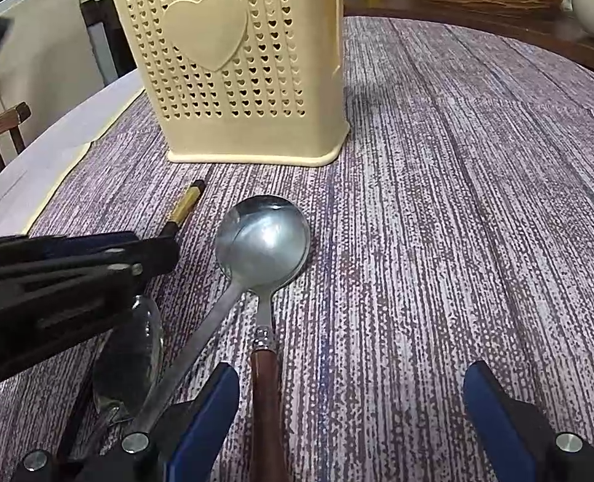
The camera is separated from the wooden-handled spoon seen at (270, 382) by 0.13 m.
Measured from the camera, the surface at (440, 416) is 0.12 m away.
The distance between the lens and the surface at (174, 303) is 0.18 m.
